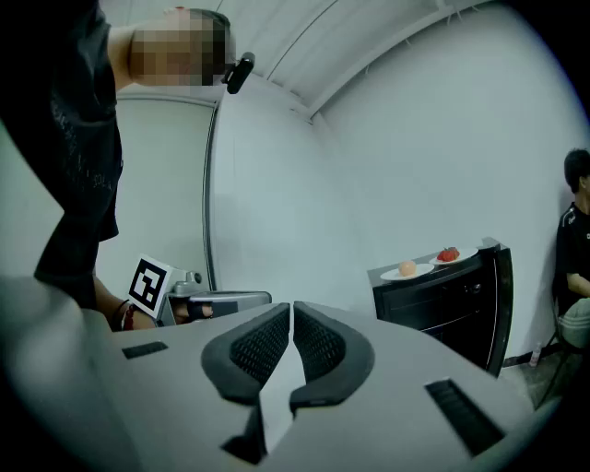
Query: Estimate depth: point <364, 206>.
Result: 102.1 cm
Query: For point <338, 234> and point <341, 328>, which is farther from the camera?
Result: Point <338, 234>
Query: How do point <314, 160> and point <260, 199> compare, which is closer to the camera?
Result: Point <260, 199>
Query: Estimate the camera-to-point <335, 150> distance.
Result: 118.2 cm
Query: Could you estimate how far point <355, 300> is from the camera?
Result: 87.8 cm
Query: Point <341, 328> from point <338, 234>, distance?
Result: 94.6 cm
